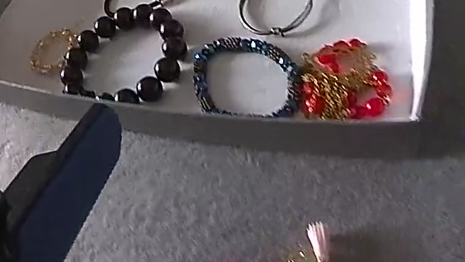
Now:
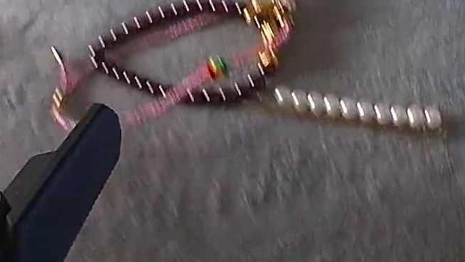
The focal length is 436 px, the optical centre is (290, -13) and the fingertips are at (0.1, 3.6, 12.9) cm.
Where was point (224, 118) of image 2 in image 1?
out of view
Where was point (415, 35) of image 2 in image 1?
out of view
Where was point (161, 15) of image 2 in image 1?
out of view
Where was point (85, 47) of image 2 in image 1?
out of view
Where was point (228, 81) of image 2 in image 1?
out of view
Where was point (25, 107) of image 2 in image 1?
out of view
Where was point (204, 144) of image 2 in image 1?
out of view
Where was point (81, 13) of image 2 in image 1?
[121, 261]
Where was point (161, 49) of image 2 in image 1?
out of view
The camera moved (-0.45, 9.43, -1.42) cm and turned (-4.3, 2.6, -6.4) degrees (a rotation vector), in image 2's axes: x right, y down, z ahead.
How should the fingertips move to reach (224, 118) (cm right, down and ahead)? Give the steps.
Match in image 1: out of view, so can't triangulate
Depth ≈ 14.3 cm
Right of the camera ≈ -2.3 cm
Down from the camera ≈ 4.5 cm
Offset = (right, down, depth) - fingertips = (-2.3, 4.5, 14.3) - (0.1, 3.6, 12.9) = (-2.4, 0.9, 1.4) cm
Is that point where the fingertips would close? maybe
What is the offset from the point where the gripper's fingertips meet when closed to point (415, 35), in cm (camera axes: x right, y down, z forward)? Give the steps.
Match in image 1: out of view, so can't triangulate
Depth ≈ 16.0 cm
Right of the camera = (x - centre x) · depth / focal length = (415 - 290) · 16.0 / 436 = 4.6 cm
Down from the camera = (y - centre y) · depth / focal length = (35 - (-13)) · 16.0 / 436 = 1.8 cm
Offset = (right, down, depth) - fingertips = (4.6, 1.8, 16.0) - (0.1, 3.6, 12.9) = (4.5, -1.8, 3.1) cm
Is that point where the fingertips would close? no
